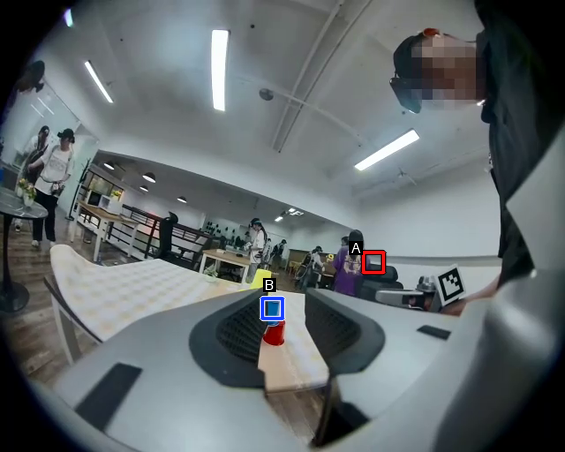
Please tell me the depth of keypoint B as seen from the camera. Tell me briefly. Estimated at 0.36 m.
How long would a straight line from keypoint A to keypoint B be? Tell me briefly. roughly 3.53 m
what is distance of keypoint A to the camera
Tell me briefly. The camera is 2.95 m from keypoint A.
